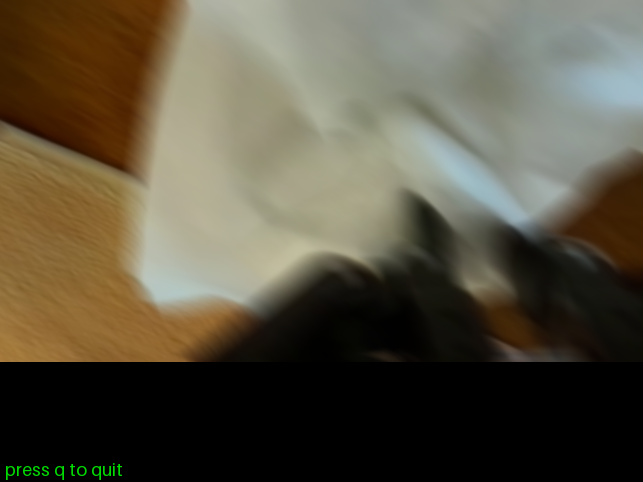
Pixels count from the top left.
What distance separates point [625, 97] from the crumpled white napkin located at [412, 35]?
58 mm or so.
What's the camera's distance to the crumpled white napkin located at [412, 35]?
Estimated at 142 mm.
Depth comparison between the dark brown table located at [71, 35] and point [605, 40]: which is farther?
The dark brown table located at [71, 35], it's more distant.
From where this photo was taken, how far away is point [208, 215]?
172 mm, roughly.
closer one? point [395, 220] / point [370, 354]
Point [370, 354], by the look of it.
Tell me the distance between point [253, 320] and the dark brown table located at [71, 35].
Straight line: 120 mm.
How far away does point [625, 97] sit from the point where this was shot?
That's 139 mm.
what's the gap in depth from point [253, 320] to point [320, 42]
by 38 mm
